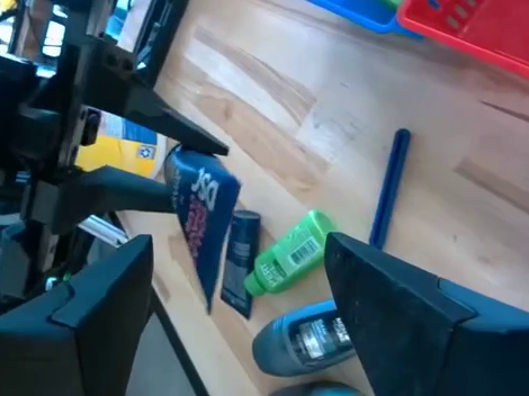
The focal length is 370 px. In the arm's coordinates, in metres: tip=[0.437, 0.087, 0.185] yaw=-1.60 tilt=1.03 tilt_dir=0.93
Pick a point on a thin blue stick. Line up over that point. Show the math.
Thin blue stick: pixel (388, 187)
Spot straight below the gripper: (482, 251)
Error right in the image ≈ -0.051 m
Error up in the image ≈ 0.046 m
Image right, in the arm's axes = (cos(yaw), sin(yaw)) = (cos(-1.60), sin(-1.60)) = (-0.029, -1.000)
Image up, in the arm's axes = (-sin(yaw), cos(yaw)) = (1.000, -0.029)
Move = error right * image right + error up * image up = -0.051 * (-0.029, -1.000) + 0.046 * (1.000, -0.029) = (0.047, 0.050) m
New position = tip + move = (0.437, 0.087) + (0.047, 0.050) = (0.484, 0.137) m
Length of the move = sqrt(0.047^2 + 0.050^2) = 0.069 m
Lined up to begin with (within 0.02 m)? 0.069 >= 0.02, so no
